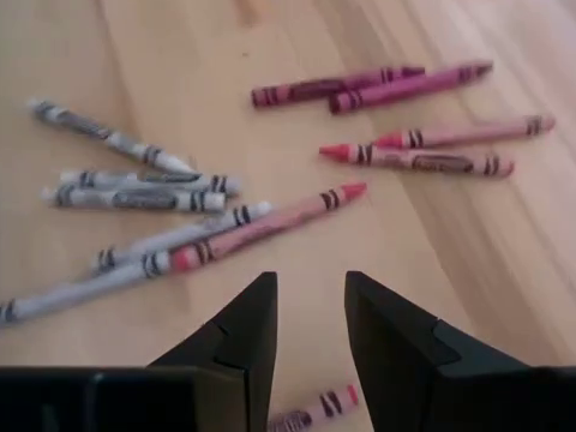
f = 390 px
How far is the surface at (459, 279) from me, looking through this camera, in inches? 6.7 inches.
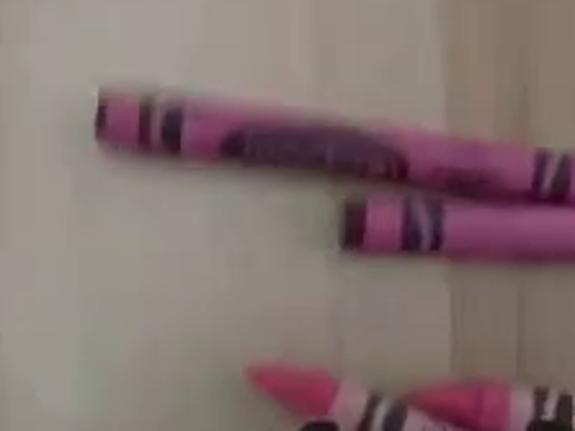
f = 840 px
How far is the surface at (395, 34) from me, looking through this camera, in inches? 5.5 inches.
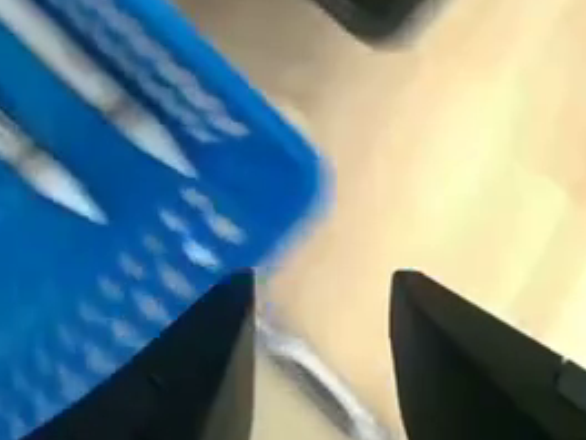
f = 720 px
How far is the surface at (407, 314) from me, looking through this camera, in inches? 3.8 inches.
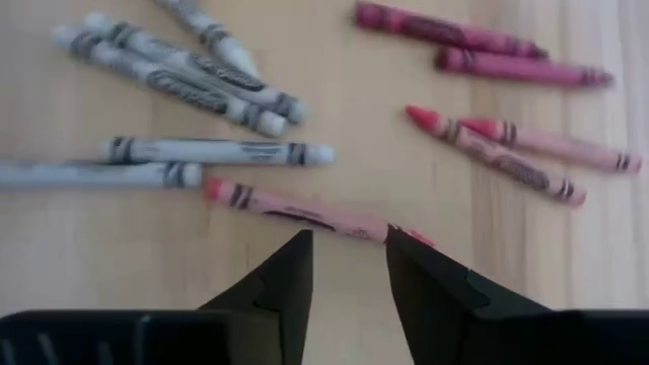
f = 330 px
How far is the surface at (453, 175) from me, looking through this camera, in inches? 5.5 inches.
